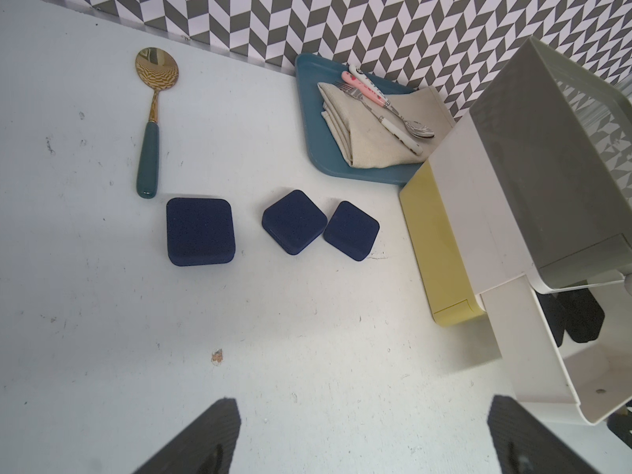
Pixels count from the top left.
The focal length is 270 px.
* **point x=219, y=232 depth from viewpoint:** 0.282 m.
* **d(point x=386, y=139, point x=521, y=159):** 0.223 m.
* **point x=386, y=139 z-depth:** 0.419 m.
